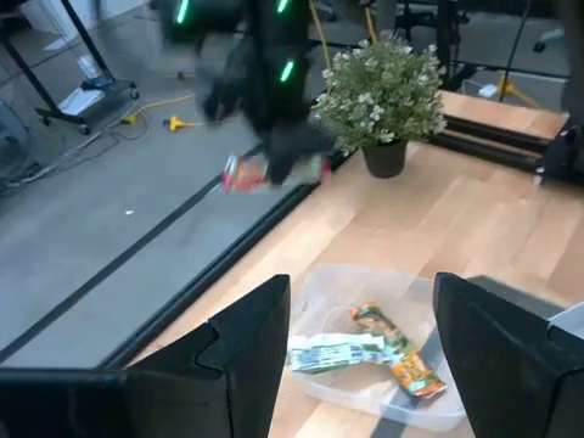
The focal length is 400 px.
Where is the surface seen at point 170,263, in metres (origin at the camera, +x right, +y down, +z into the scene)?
(-0.569, 0.210, 1.891)

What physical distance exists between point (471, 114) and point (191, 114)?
253.6 centimetres

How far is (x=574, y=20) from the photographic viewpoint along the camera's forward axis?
40.9cm

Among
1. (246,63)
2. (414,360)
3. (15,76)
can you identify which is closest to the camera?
(246,63)

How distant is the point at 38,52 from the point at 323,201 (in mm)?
4694

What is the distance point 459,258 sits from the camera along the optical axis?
536 mm

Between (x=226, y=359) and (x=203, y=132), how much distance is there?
282.2 cm

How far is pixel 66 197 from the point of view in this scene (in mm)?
2508

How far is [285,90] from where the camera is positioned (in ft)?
1.233

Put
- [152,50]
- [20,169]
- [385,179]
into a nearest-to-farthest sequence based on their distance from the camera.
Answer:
[385,179], [20,169], [152,50]

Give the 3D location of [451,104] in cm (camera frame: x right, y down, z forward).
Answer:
(33.1, -23.7, 79.4)

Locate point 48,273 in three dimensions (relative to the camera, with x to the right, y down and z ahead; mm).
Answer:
(-1222, 272, 2032)

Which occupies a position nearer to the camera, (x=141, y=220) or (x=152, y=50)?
(x=141, y=220)

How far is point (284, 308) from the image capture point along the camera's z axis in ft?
0.304

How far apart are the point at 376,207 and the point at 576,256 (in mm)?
287

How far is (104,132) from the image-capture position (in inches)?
119.98

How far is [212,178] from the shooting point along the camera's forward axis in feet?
7.634

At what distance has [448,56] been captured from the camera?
2137 millimetres

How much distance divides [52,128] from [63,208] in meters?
1.190

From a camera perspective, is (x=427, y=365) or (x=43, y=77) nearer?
(x=427, y=365)

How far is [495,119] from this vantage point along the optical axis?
72.7cm

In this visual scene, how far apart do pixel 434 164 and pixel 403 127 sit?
156 mm

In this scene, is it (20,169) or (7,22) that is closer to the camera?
(20,169)
